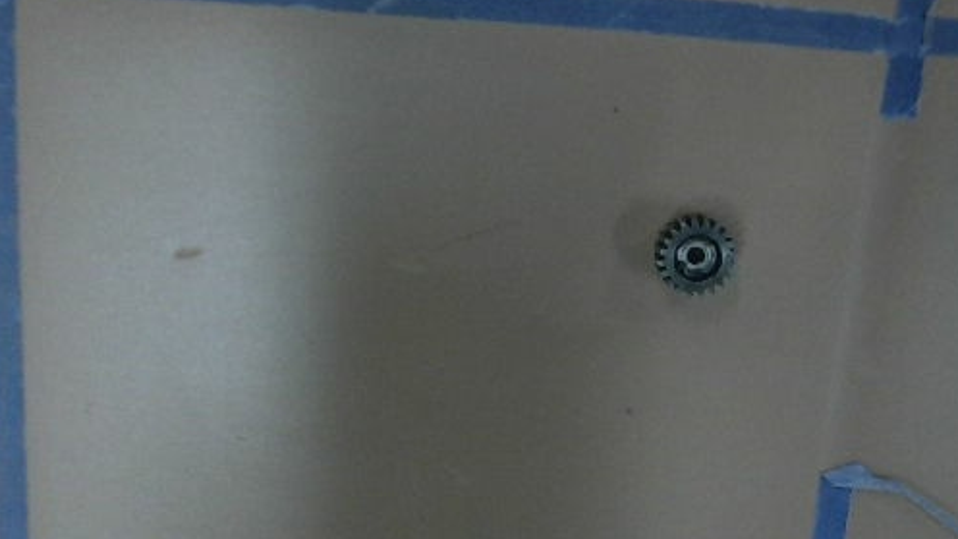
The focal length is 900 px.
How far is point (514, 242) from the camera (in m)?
0.250
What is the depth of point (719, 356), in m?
0.257
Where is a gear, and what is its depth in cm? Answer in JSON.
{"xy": [696, 250], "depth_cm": 24.7}
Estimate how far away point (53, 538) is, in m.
0.267
